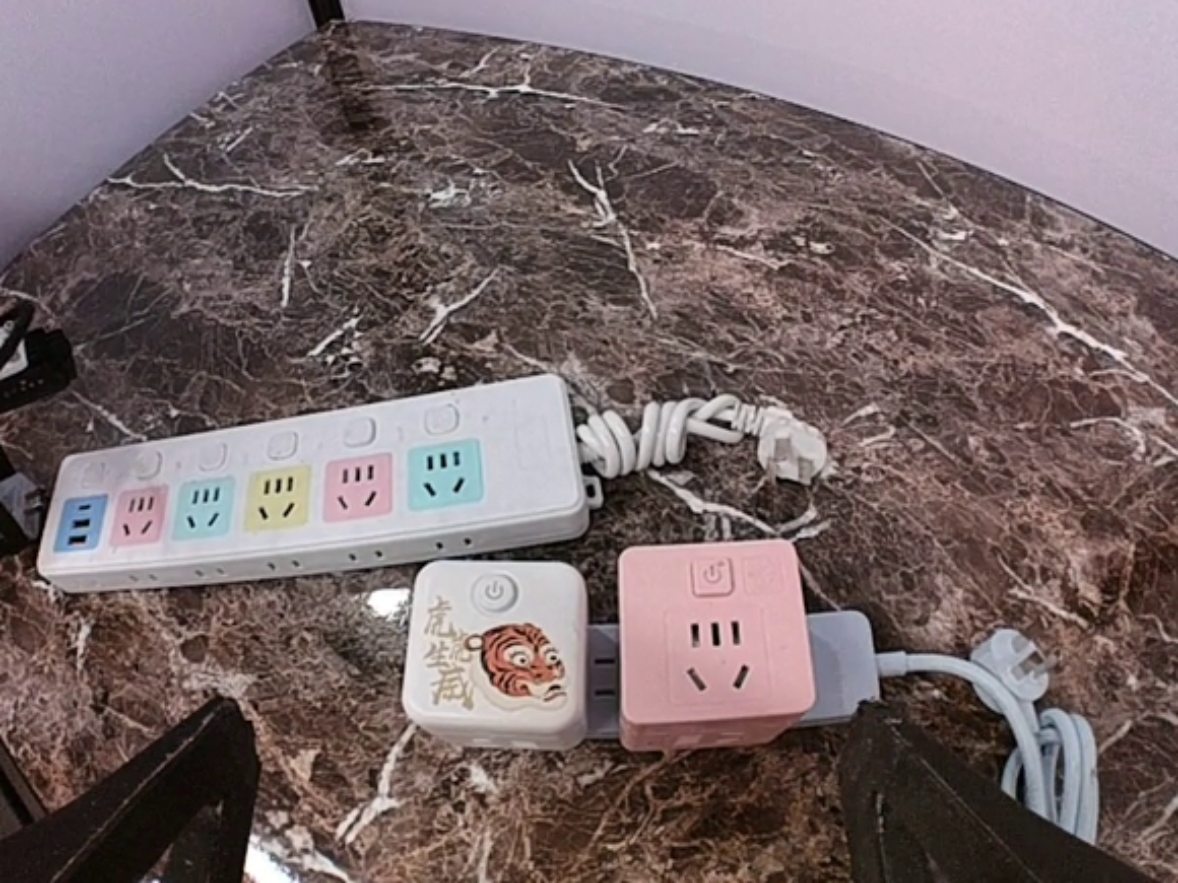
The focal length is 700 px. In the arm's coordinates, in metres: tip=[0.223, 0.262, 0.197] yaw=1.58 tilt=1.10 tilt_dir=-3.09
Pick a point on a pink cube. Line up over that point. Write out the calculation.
Pink cube: pixel (715, 658)
Where the gripper would land: (597, 817)
Error right in the image: about 0.040 m
Error up in the image: about 0.042 m
Image right, in the arm's axes = (cos(yaw), sin(yaw)) = (cos(1.58), sin(1.58)) = (-0.009, 1.000)
Image up, in the arm's axes = (-sin(yaw), cos(yaw)) = (-1.000, -0.009)
Move = error right * image right + error up * image up = 0.040 * (-0.009, 1.000) + 0.042 * (-1.000, -0.009) = (-0.042, 0.040) m
Target = tip + move = (0.223, 0.262) + (-0.042, 0.040) = (0.181, 0.302) m
Distance to move = sqrt((-0.042)^2 + 0.040^2) = 0.058 m
Lined up before moving (within 0.02 m)? 0.058 >= 0.02, so no
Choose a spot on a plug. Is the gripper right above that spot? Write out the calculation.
Plug: pixel (1008, 654)
Where the gripper would land: (597, 817)
Error right in the image: about 0.177 m
Error up in the image: about 0.043 m
Image right, in the arm's axes = (cos(yaw), sin(yaw)) = (cos(1.58), sin(1.58)) = (-0.009, 1.000)
Image up, in the arm's axes = (-sin(yaw), cos(yaw)) = (-1.000, -0.009)
Move = error right * image right + error up * image up = 0.177 * (-0.009, 1.000) + 0.043 * (-1.000, -0.009) = (-0.045, 0.177) m
Target = tip + move = (0.223, 0.262) + (-0.045, 0.177) = (0.178, 0.439) m
Distance to move = sqrt((-0.045)^2 + 0.177^2) = 0.183 m
Lined up (within 0.02 m)? 0.183 >= 0.02, so no
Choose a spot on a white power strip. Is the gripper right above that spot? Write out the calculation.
White power strip: pixel (462, 471)
Where the gripper would land: (597, 817)
Error right in the image: about -0.056 m
Error up in the image: about 0.149 m
Image right, in the arm's axes = (cos(yaw), sin(yaw)) = (cos(1.58), sin(1.58)) = (-0.009, 1.000)
Image up, in the arm's axes = (-sin(yaw), cos(yaw)) = (-1.000, -0.009)
Move = error right * image right + error up * image up = -0.056 * (-0.009, 1.000) + 0.149 * (-1.000, -0.009) = (-0.148, -0.057) m
Target = tip + move = (0.223, 0.262) + (-0.148, -0.057) = (0.075, 0.205) m
Distance to move = sqrt((-0.148)^2 + (-0.057)^2) = 0.159 m
Lined up (within 0.02 m)? 0.159 >= 0.02, so no
